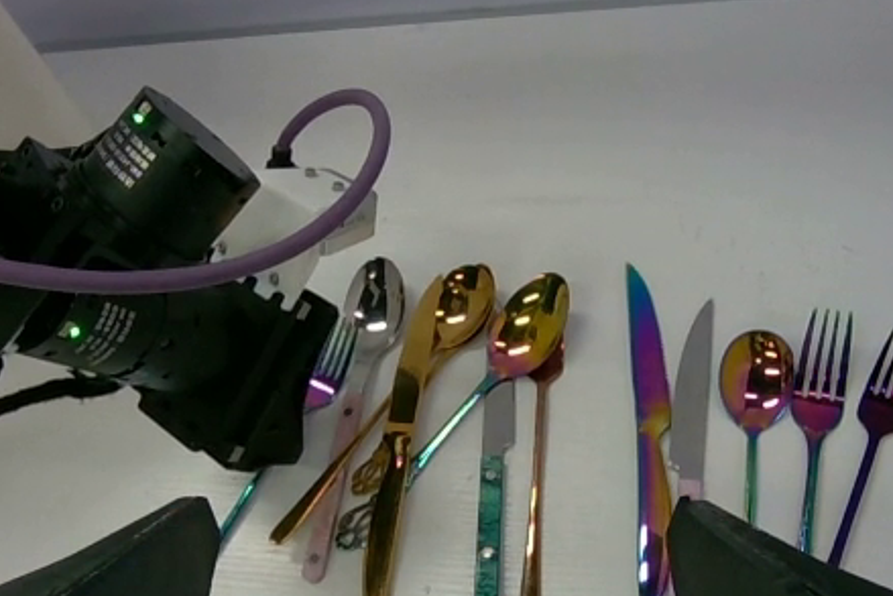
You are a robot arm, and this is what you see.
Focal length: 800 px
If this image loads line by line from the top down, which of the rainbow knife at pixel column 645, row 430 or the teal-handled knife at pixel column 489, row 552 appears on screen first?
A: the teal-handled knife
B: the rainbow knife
B
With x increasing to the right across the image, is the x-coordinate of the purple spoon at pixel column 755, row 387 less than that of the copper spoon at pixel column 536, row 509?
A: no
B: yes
A
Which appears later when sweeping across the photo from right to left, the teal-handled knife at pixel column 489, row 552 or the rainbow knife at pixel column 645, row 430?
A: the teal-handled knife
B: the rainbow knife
A
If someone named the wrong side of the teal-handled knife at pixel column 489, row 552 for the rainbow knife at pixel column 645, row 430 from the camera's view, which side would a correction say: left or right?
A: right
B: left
A
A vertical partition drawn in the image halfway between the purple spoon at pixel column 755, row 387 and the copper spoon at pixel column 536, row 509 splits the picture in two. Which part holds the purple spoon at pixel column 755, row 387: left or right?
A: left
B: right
B
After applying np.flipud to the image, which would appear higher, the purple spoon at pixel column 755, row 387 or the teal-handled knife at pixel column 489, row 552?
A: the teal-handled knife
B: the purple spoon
A
